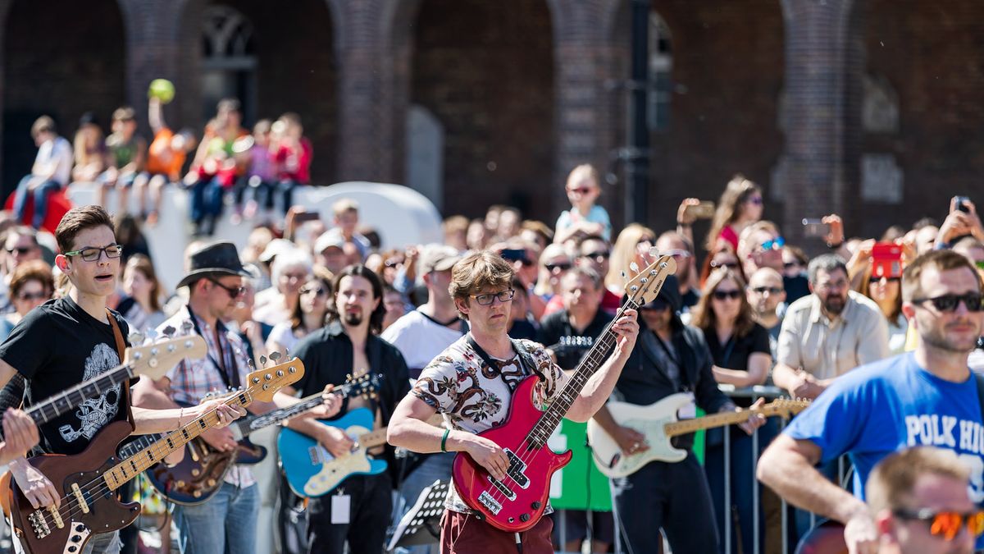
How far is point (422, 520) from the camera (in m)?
12.945
